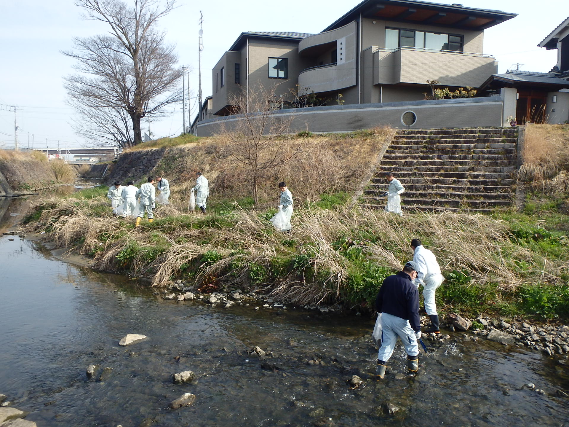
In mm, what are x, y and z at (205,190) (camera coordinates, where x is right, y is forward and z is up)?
(-2875, 15453, 839)

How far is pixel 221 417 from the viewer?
17.0 ft

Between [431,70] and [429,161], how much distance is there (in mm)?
10490

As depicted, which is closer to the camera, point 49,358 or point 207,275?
point 49,358

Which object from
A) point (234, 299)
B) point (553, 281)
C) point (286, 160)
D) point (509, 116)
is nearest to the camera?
point (553, 281)

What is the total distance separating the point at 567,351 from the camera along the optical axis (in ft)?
22.3

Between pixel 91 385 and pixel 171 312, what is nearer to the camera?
pixel 91 385

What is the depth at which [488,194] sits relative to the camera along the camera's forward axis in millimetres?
13945

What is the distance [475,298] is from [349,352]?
9.73ft

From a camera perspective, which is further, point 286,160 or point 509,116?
point 509,116

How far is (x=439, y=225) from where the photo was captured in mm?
10023

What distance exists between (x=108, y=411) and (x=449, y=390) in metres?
4.45

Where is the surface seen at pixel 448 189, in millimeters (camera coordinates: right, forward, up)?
(5622, 14469, 826)

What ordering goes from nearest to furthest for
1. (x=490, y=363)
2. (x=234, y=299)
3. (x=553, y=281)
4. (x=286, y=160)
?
(x=490, y=363)
(x=553, y=281)
(x=234, y=299)
(x=286, y=160)

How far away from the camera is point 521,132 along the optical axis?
16688 millimetres

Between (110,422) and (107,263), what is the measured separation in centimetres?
765

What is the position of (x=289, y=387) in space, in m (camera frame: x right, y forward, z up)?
(0.06, 5.81, -2.39)

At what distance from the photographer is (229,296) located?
964 cm

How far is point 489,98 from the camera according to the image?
64.5 feet

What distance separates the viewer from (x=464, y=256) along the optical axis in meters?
8.72

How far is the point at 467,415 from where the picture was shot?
5.19 m

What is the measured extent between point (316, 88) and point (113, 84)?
16.8 metres

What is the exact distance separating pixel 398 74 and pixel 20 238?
2036 cm
